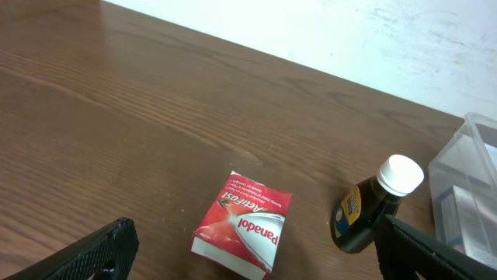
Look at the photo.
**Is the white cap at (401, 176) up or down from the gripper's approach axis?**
down

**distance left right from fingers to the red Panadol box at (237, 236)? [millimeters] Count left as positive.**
+11

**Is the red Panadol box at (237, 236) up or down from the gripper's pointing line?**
down

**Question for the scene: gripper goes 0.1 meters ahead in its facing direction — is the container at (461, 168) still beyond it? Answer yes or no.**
yes

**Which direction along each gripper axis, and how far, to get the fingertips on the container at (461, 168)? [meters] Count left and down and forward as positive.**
-0.262, +0.095, +0.193

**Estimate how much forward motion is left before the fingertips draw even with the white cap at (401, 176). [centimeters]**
9.9

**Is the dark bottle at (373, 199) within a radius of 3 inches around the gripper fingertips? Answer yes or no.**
no

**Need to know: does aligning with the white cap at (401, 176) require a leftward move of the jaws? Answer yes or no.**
no

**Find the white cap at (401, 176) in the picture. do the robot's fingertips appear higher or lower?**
lower

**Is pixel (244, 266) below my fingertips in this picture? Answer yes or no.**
yes

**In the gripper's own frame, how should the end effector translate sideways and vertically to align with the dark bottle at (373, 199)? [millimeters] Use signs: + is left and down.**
-109, +72

